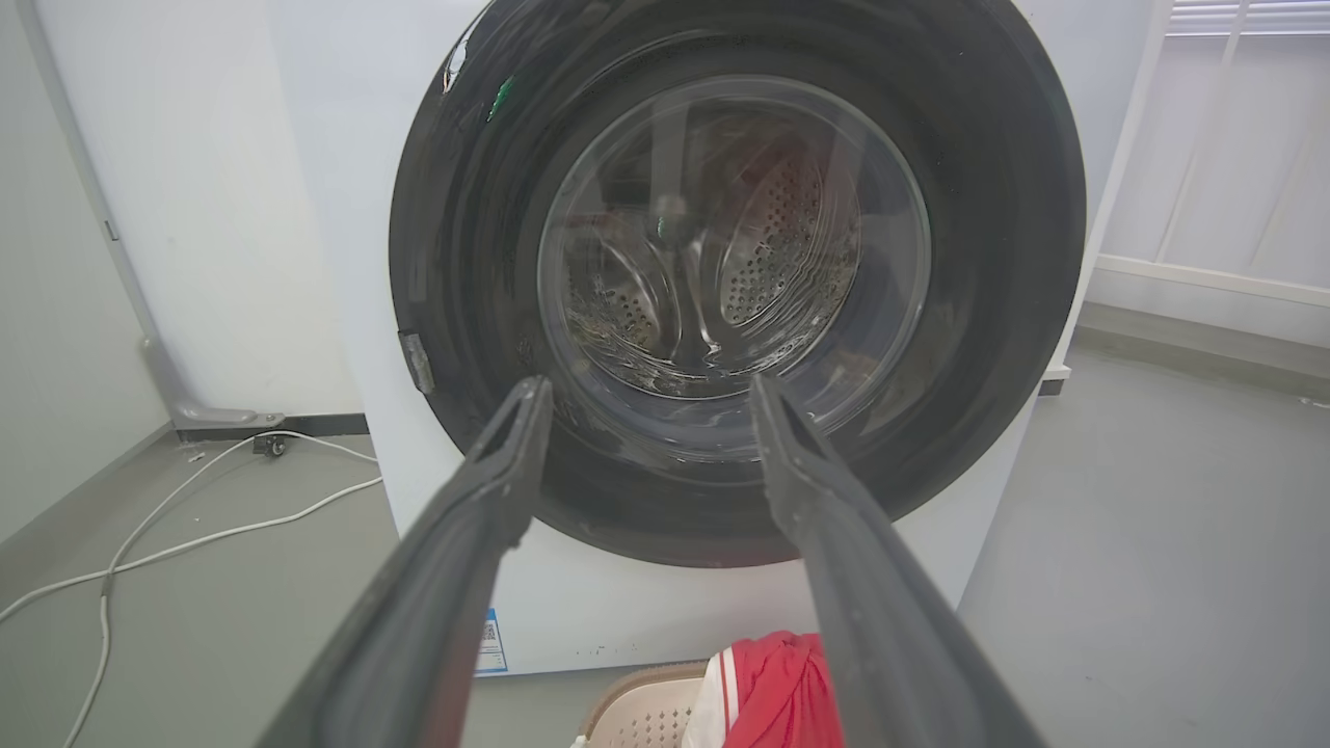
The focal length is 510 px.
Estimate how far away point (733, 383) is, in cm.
49.6
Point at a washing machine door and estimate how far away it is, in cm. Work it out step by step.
Pixel: (468, 313)
Endpoints: (391, 284), (1076, 284)
Size in the image = 1076 − 391 = 685 px
Actual size ≈ 48.2 cm
Depth = focal length × actual size / size in the image = 510 × 48.2 / 685 = 35.9 cm
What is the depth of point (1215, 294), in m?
1.434
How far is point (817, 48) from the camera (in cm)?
31.1
